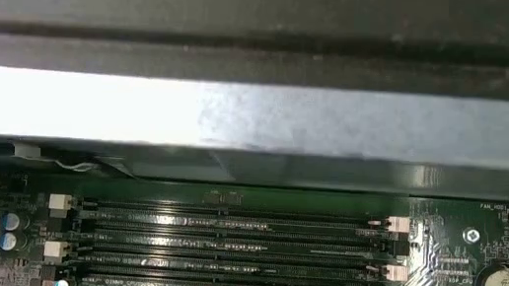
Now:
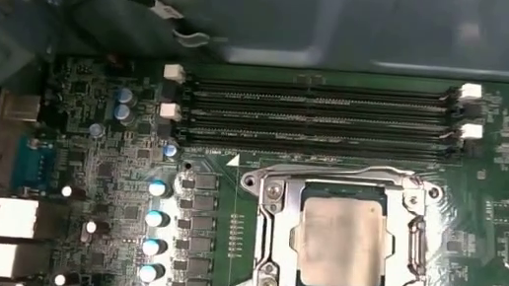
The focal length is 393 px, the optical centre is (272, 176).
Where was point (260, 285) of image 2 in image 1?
out of view
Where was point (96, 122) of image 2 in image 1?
out of view
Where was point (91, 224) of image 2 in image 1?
out of view
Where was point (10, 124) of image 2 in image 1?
out of view
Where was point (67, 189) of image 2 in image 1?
out of view
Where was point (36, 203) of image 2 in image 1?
out of view
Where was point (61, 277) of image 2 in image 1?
out of view
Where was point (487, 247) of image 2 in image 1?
out of view
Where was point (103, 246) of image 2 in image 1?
out of view
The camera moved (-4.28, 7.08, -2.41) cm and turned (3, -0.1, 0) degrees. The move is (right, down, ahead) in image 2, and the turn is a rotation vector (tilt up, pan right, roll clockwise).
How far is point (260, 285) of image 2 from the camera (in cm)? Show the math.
Match in image 1: out of view, so can't triangulate
Depth by eye ≈ 18.8 cm
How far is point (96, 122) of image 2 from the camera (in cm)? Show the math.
Match in image 1: out of view, so can't triangulate
Depth by eye ≈ 20.4 cm
